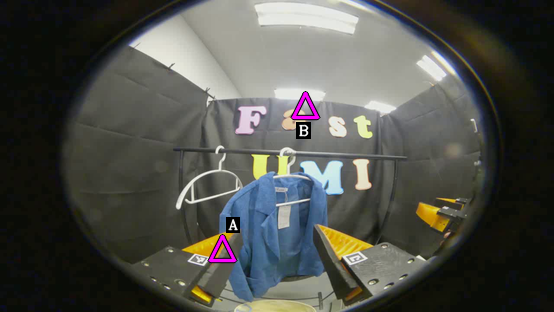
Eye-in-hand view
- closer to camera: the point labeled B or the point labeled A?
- The point labeled A.
